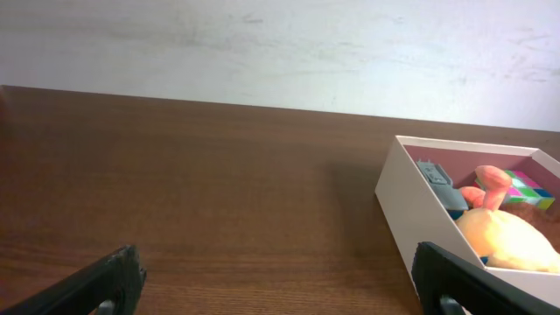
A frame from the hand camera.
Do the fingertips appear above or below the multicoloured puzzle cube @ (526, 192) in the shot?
below
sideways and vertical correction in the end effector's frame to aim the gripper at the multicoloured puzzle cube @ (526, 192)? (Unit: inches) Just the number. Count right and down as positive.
[+11.7, +4.5]
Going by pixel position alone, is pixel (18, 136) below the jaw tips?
no
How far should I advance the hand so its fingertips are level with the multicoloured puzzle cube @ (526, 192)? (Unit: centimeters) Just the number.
21.7
